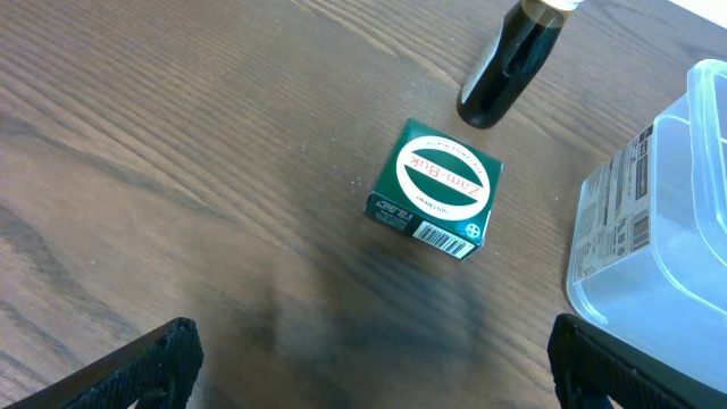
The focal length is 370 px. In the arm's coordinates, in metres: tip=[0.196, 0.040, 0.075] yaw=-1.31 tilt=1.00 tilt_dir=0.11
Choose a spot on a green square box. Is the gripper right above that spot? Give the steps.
Green square box: at (429, 199)
Going straight down, the gripper lands at: (318, 372)
Offset right in the picture ≈ 0.050 m
Offset up in the picture ≈ 0.084 m
Picture right, in the arm's axes = (cos(yaw), sin(yaw)) = (cos(-1.31), sin(-1.31)) = (0.258, -0.966)
Picture up, in the arm's axes = (-sin(yaw), cos(yaw)) = (0.966, 0.258)
Move = offset right × picture right + offset up × picture up = 0.050 × (0.258, -0.966) + 0.084 × (0.966, 0.258) = (0.094, -0.027) m
New position = tip + move = (0.196, 0.040) + (0.094, -0.027) = (0.290, 0.013) m
Length of the move = √(0.094² + (-0.027)²) = 0.098 m
Lined up (within 0.02 m)? 0.098 ≥ 0.02, so no
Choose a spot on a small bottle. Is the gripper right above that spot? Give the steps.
Small bottle: at (514, 57)
Going straight down, the gripper lands at: (318, 372)
Offset right in the picture ≈ 0.095 m
Offset up in the picture ≈ 0.167 m
Picture right, in the arm's axes = (cos(yaw), sin(yaw)) = (cos(-1.31), sin(-1.31)) = (0.258, -0.966)
Picture up, in the arm's axes = (-sin(yaw), cos(yaw)) = (0.966, 0.258)
Move = offset right × picture right + offset up × picture up = 0.095 × (0.258, -0.966) + 0.167 × (0.966, 0.258) = (0.186, -0.049) m
New position = tip + move = (0.196, 0.040) + (0.186, -0.049) = (0.382, -0.009) m
Length of the move = √(0.186² + (-0.049)²) = 0.192 m
Lined up (within 0.02 m)? 0.192 ≥ 0.02, so no
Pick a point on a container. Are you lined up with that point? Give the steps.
Container: at (648, 267)
Going straight down, the gripper lands at: (318, 372)
Offset right in the picture ≈ 0.130 m
Offset up in the picture ≈ 0.039 m
Picture right, in the arm's axes = (cos(yaw), sin(yaw)) = (cos(-1.31), sin(-1.31)) = (0.258, -0.966)
Picture up, in the arm's axes = (-sin(yaw), cos(yaw)) = (0.966, 0.258)
Move = offset right × picture right + offset up × picture up = 0.130 × (0.258, -0.966) + 0.039 × (0.966, 0.258) = (0.071, -0.116) m
New position = tip + move = (0.196, 0.040) + (0.071, -0.116) = (0.267, -0.076) m
Length of the move = √(0.071² + (-0.116)²) = 0.136 m
Lined up (within 0.02 m)? 0.136 ≥ 0.02, so no
